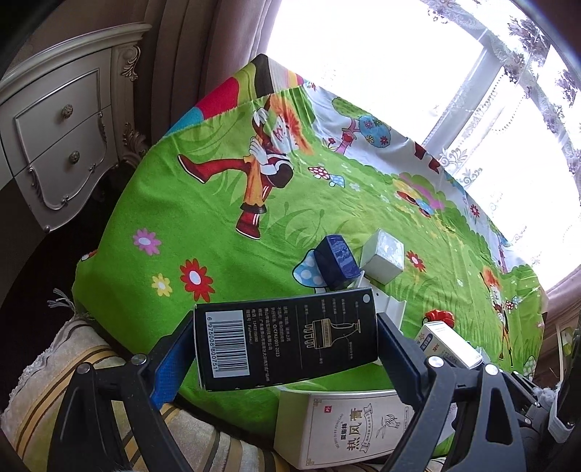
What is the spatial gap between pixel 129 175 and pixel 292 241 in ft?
1.817

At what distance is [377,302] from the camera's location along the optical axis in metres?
0.221

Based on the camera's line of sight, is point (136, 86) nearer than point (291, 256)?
No

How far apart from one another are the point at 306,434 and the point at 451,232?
495 millimetres

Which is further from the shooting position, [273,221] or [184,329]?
[273,221]

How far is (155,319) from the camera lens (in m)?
0.132

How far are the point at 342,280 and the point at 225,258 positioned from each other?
0.354ft

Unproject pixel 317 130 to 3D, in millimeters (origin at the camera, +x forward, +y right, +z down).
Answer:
(410, 65, -246)

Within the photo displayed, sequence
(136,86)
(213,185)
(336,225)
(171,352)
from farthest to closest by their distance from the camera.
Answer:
(136,86) > (336,225) > (213,185) > (171,352)

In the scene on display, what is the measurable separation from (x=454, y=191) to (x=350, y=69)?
440 mm

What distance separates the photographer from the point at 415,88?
41.7 cm

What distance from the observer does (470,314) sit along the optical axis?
272mm

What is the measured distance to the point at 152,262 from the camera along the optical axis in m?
0.143

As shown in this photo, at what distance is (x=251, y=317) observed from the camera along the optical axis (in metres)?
0.088

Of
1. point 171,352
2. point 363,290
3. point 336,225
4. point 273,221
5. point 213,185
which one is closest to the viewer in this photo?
point 171,352

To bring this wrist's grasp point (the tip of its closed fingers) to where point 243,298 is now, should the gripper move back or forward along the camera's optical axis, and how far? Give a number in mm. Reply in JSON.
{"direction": "forward", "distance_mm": 52}

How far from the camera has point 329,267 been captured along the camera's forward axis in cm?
21.3

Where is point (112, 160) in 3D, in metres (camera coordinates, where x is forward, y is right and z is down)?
(0.413, -0.449, -0.233)

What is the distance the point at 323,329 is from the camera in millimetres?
92

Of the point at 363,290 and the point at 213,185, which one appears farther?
the point at 213,185

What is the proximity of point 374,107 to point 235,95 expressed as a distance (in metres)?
0.481

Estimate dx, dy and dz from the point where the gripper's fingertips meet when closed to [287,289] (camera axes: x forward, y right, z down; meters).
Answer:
(0.068, 0.001, 0.000)

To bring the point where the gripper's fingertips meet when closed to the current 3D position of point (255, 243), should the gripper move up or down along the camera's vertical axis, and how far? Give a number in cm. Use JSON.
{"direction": "up", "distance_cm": 4.2}

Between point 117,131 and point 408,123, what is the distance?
0.793 meters

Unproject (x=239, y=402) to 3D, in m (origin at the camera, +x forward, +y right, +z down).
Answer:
(0.134, -0.034, 0.110)

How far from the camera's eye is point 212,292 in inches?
6.91

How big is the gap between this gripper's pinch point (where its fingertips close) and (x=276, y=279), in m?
0.071
